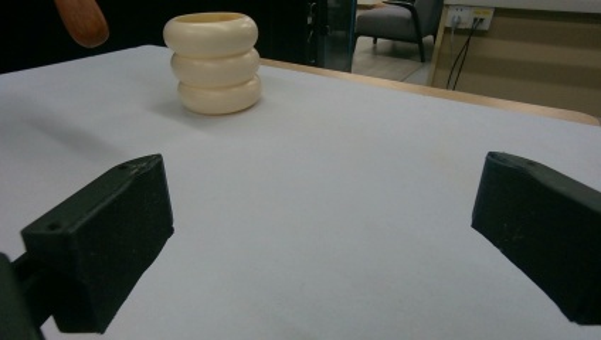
[request] which is nearer, pixel (304, 305) or pixel (162, 128)
[reply] Pixel (304, 305)
[request] which is nearer, pixel (411, 176) or pixel (119, 183)
[reply] Pixel (119, 183)
[request] which is nearer, pixel (339, 240) or pixel (485, 74)
[reply] Pixel (339, 240)
[request] Distance of pixel (552, 269) from the lens in centimetres?
[reply] Roughly 7.1 centimetres
[request] Kindly provide the distance between pixel (162, 128) and pixel (411, 176). Measure in centimetres.
[reply] Roughly 26.1 centimetres
[request] Q: distance between pixel (304, 305) and pixel (339, 240) in centimetres?
[reply] Roughly 5.1 centimetres
